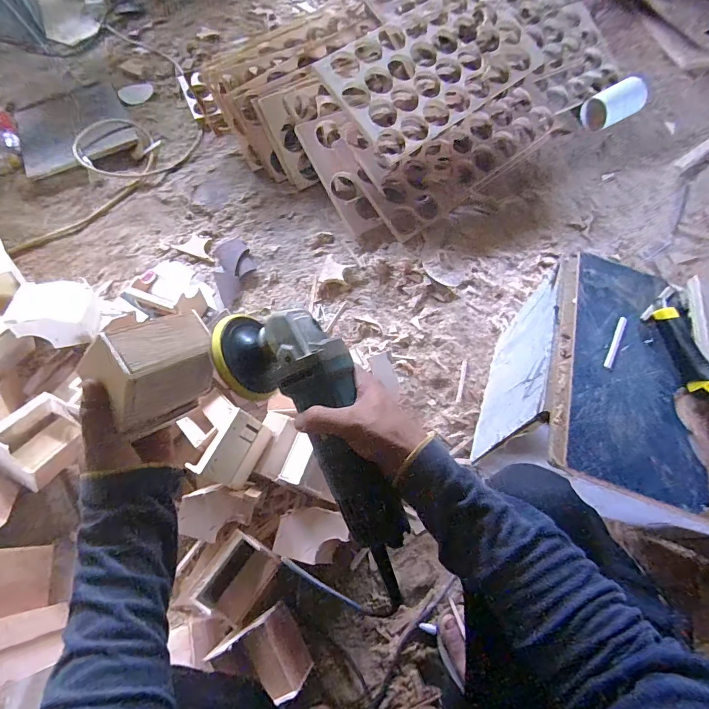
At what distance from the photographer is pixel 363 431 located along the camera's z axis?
347mm

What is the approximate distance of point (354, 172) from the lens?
0.91 meters

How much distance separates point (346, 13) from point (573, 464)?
1220 millimetres

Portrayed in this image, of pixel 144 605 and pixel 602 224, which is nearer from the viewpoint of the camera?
pixel 144 605

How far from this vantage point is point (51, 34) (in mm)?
1205

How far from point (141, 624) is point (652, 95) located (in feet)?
5.17

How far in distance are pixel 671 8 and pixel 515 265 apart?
95.4 cm

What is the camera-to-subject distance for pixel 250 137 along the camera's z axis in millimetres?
972

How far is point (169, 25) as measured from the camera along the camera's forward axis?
1236 mm

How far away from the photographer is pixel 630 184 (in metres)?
1.02

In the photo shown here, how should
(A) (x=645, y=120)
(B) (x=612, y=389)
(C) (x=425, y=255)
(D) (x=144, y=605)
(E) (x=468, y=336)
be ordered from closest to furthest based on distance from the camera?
(D) (x=144, y=605), (B) (x=612, y=389), (E) (x=468, y=336), (C) (x=425, y=255), (A) (x=645, y=120)

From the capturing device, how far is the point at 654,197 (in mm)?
1000

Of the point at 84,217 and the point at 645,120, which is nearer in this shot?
the point at 84,217

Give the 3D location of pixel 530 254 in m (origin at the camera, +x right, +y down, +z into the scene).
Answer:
(0.408, -0.233, 0.931)

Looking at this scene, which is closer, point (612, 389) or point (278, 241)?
point (612, 389)

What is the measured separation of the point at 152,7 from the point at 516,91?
119.6 centimetres

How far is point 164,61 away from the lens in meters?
1.19

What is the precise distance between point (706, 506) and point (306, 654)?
0.54 metres

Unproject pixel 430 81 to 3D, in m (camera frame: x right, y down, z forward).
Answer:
(0.175, -0.626, 0.920)

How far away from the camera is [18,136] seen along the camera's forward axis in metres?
1.04

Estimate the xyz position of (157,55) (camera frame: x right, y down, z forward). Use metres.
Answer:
(-0.591, -0.897, 1.202)

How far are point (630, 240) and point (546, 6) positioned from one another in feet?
2.29

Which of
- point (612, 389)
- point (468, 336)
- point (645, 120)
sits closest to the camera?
point (612, 389)
